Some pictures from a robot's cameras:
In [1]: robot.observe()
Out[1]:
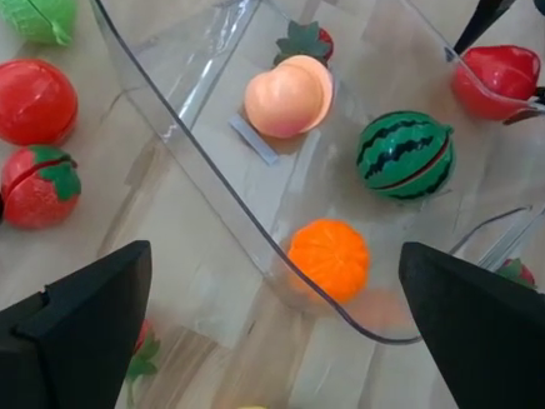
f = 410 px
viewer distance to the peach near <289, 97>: 262 millimetres
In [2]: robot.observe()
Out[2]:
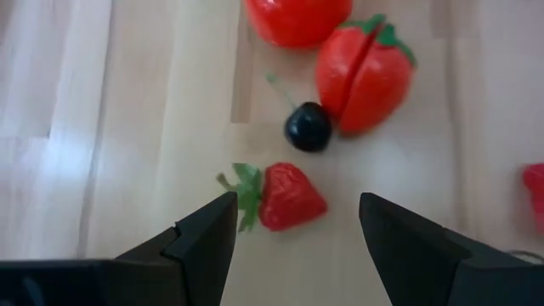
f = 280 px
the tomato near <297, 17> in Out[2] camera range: 124 millimetres
